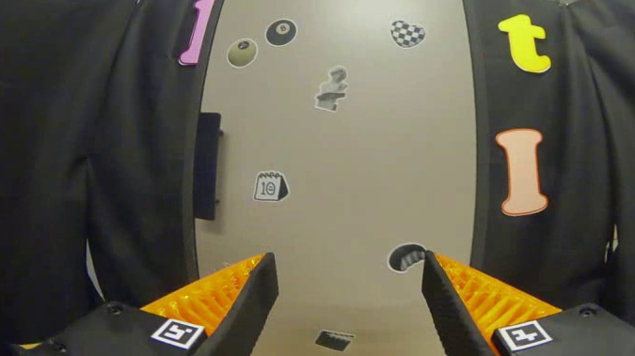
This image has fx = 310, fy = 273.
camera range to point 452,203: 12.8 in
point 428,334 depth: 13.5 in
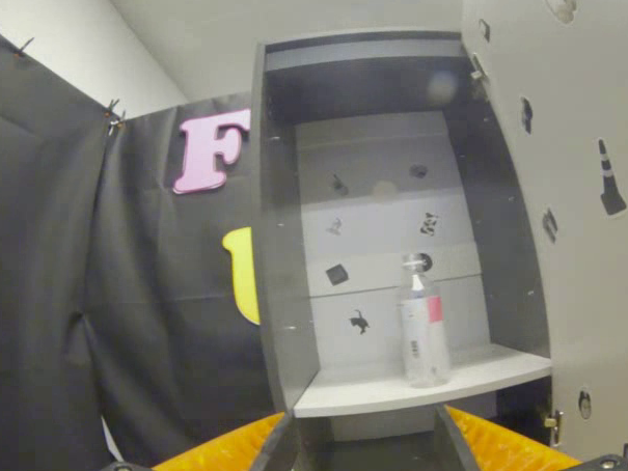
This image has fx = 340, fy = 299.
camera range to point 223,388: 33.9 in
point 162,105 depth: 91.1 in
